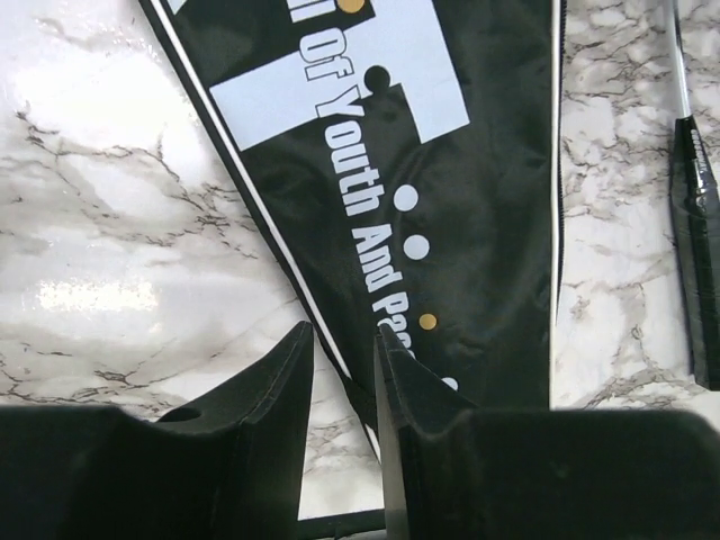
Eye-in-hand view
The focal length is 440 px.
| the handle near (x=696, y=224) along-axis offset from the fingertips (mm) | 129 |
| the handle near (x=696, y=224) offset from gripper (L/R) (mm) | 227 right |
